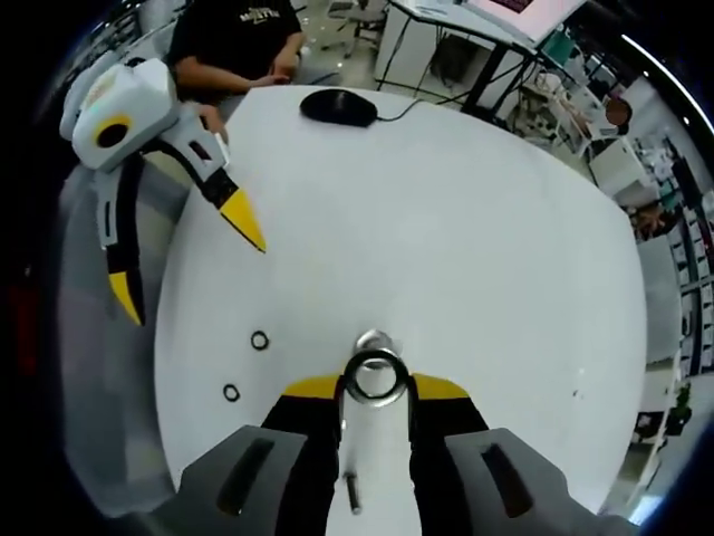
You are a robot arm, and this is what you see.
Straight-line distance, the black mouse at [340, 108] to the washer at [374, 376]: 0.329 m.
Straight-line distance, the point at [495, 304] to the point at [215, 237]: 0.325 m.
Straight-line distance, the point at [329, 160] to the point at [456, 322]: 0.236 m.
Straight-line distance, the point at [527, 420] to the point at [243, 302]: 0.369 m.
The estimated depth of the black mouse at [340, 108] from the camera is 0.267 m.
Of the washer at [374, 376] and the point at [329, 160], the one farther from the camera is the point at [329, 160].
